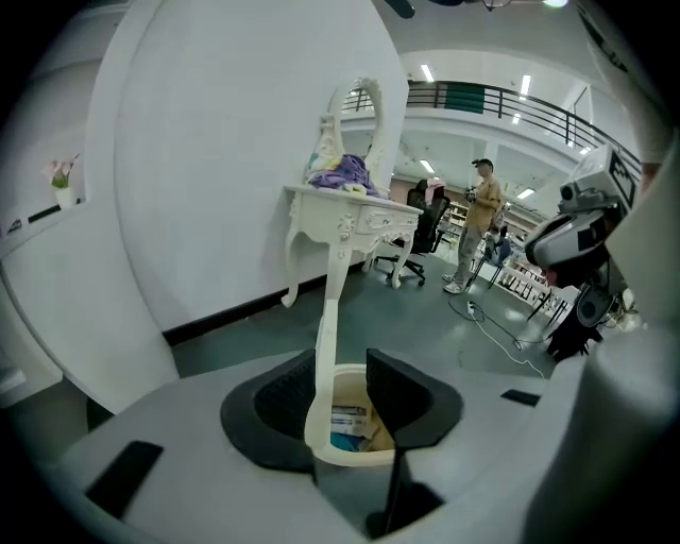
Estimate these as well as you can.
What's the depth of pixel <380, 131> in this frame?
Answer:
1.008 metres or so.
Distance from camera to pixel <461, 208> minus distance to pixel <383, 132>: what is it?
Answer:
Around 3.138 metres deeper.
What distance separates pixel <362, 342> from the camera?
Answer:
Roughly 0.911 metres from the viewpoint.
Which of pixel <203, 206> and pixel <308, 292> is at the greater distance from the camera?
Answer:
Probably pixel <308, 292>.
How far off is pixel <383, 132> from pixel <380, 131>?
Answer:
Straight line: 0.031 metres.
Compute the depth of pixel <310, 248> in camera coordinates.
Answer:
Depth: 1.101 metres.
How far is pixel <362, 342> from pixel <461, 208>?
Answer:
Looks like 5.474 metres.
